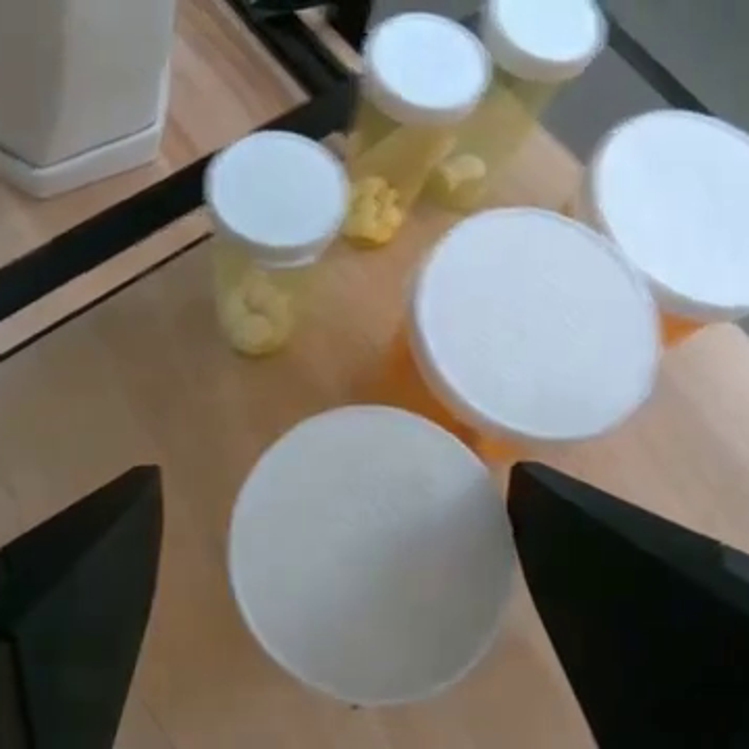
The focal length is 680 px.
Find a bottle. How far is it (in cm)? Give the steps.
Position in the image: (275, 177)
Edges: (211, 243), (329, 243)
Size in pixels = 329 - 211 = 118 px
Real size ≈ 2.3 cm
Depth = focal length × real size / size in pixels = 680 × 2.3 / 118 = 13.3 cm
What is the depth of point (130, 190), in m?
0.362
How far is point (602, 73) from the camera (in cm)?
154.2
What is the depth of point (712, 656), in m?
0.063
